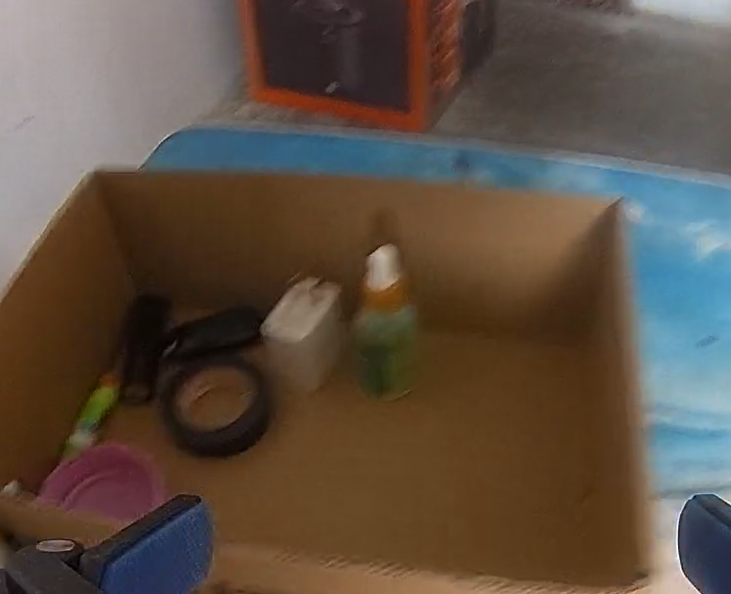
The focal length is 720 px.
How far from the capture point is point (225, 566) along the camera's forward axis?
0.246 m

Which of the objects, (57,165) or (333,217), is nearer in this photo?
(333,217)

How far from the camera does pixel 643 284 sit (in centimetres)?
46.5

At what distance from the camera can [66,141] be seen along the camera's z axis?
3.732 feet

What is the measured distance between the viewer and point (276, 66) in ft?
4.862

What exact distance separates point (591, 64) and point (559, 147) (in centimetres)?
38.7

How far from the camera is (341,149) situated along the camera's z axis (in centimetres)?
59.7

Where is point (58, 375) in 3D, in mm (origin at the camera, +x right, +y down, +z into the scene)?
(-170, 41, 377)

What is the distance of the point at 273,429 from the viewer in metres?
0.399

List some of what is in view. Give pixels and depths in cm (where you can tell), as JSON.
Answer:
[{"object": "green spray bottle", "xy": [388, 337], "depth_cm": 37.4}, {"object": "white charger", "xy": [305, 337], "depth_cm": 38.6}, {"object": "black tape ring", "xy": [217, 407]}, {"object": "open cardboard box", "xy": [630, 445], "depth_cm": 26.1}, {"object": "purple lid", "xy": [103, 481], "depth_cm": 36.8}]

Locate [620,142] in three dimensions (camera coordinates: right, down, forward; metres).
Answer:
(0.508, -0.318, 1.391)

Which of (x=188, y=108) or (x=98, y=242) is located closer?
(x=98, y=242)

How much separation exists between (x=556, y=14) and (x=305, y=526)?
1.800 meters

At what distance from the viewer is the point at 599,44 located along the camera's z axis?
66.95 inches

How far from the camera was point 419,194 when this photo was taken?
14.91 inches

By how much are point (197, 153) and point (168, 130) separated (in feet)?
2.852

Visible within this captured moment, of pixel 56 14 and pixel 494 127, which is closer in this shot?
pixel 56 14

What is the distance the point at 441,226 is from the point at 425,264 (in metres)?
0.029
